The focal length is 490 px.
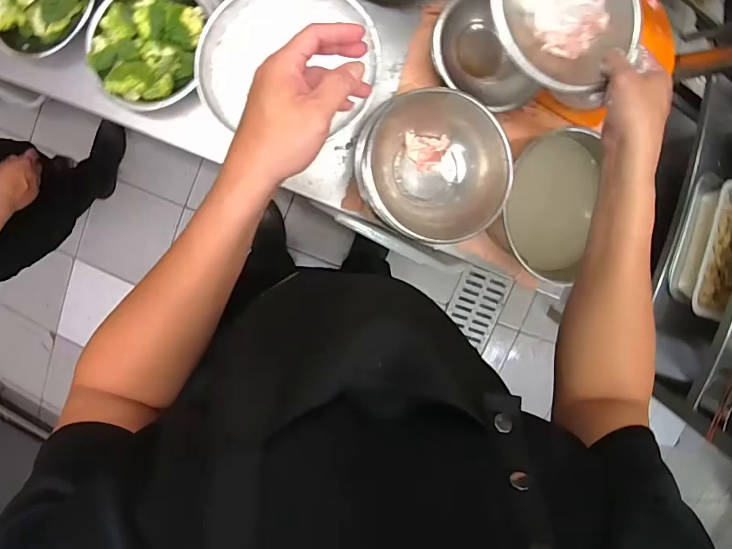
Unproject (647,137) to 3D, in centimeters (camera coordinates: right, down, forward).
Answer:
(25.5, -10.9, 36.7)

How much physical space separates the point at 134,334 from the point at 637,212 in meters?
0.44

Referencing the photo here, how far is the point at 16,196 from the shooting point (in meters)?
0.62

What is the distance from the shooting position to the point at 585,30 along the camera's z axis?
1.368ft

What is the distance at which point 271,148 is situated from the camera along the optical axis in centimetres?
31.8

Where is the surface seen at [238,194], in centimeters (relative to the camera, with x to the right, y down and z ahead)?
(-8.9, -5.5, 32.7)

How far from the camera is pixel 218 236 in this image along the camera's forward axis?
1.102ft

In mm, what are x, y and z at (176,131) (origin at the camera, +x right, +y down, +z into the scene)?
(-258, -194, 609)

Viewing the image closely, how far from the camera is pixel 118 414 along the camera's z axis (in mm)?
324

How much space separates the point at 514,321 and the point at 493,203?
4.547ft

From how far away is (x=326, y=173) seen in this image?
0.64m

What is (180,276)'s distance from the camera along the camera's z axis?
13.62 inches

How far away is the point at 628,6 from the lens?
37.5cm

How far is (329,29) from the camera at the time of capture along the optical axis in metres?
0.34
